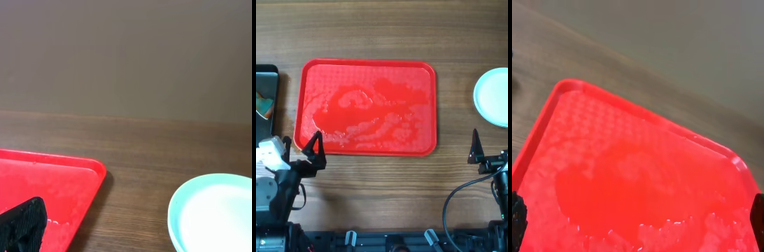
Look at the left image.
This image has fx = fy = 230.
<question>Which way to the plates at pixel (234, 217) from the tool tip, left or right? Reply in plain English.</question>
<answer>Right!</answer>
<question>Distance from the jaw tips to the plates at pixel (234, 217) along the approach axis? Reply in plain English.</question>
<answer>0.164 metres along the approach axis.</answer>
